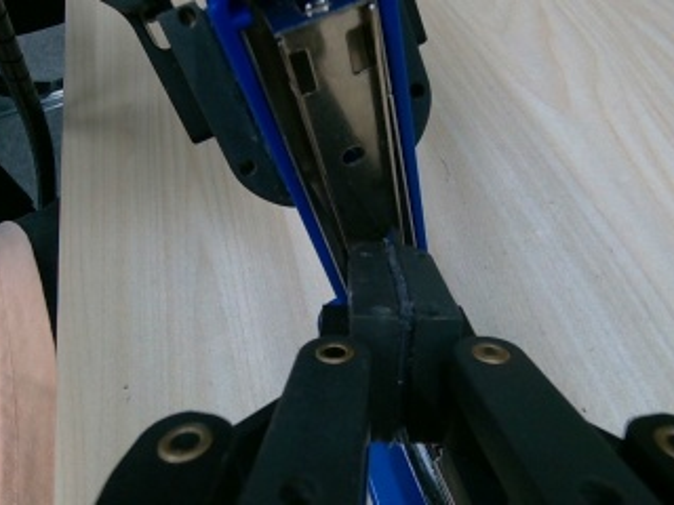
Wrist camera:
The stapler at (344,116) is at a depth of 8 centimeters.
The range from the camera to pixel (135,234) is 21 centimeters.
Out of pixel (308,78) and pixel (670,392), closest to the camera is pixel (308,78).
Pixel (167,188) appears at a camera distance of 22 centimeters.
The z-distance from the camera to pixel (529,150) is 19 centimeters.
